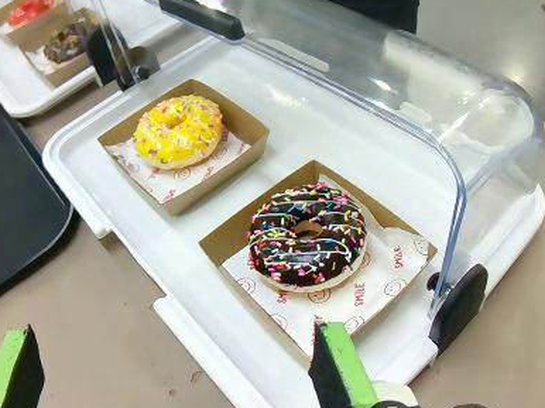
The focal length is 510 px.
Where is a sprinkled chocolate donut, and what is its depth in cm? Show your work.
Pixel: (290, 257)
Edge pixels: (249, 235), (364, 235)
Size in the image = 364 − 249 = 115 px
True size ≈ 8.9 cm
Distance = focal length × true size ÷ size in the image = 510 × 8.9 ÷ 115 = 39.5 cm
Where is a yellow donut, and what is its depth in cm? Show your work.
Pixel: (181, 130)
Edge pixels: (135, 143), (221, 122)
Size in the image = √((221 − 135)² + (143 − 122)²) = 89 px
True size ≈ 9.0 cm
Distance = focal length × true size ÷ size in the image = 510 × 9.0 ÷ 89 = 51.6 cm
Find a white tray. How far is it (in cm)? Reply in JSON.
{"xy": [261, 377], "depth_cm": 35.1}
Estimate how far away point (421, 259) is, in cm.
36.9
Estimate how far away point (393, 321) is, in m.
0.351
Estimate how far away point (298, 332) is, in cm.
36.6
